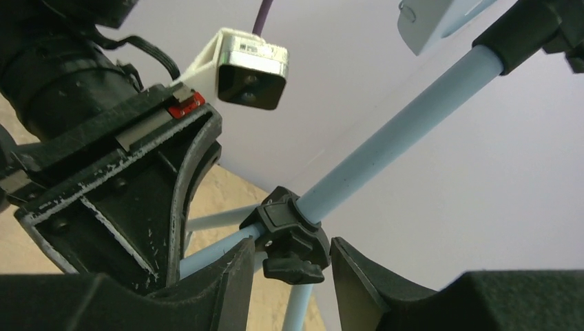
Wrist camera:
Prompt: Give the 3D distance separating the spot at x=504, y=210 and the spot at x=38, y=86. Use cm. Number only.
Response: 63.5

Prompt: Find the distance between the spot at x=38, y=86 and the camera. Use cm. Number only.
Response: 14.9

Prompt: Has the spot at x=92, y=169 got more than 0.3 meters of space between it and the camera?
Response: nope

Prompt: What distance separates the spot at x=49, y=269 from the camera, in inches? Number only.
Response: 12.3

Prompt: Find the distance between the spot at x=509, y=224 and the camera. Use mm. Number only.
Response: 512

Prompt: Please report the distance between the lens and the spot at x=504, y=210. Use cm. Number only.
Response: 52.5

